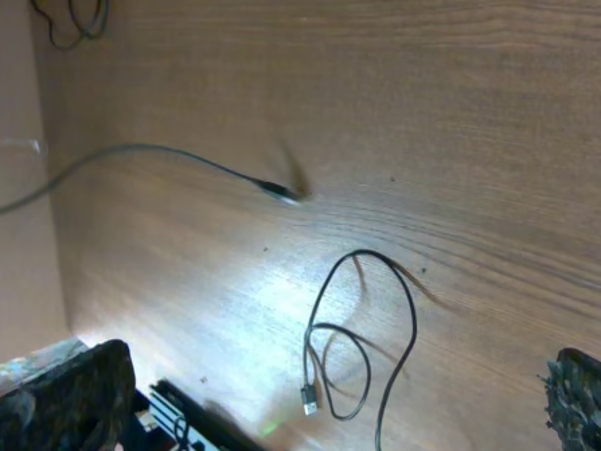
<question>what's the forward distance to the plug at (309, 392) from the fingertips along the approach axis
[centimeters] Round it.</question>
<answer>27</answer>
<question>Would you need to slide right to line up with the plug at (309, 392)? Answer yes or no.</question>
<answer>No</answer>
